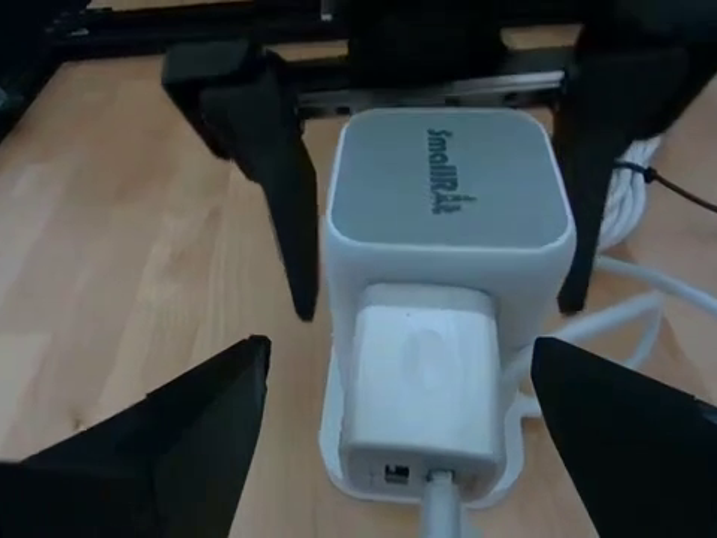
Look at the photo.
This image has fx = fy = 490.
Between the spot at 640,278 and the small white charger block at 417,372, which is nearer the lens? The small white charger block at 417,372
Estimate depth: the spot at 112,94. 457mm
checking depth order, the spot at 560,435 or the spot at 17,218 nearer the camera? The spot at 560,435
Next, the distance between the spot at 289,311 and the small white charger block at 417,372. 185mm
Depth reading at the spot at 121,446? 60mm
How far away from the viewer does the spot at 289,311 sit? 281mm
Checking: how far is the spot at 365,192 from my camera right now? 120mm
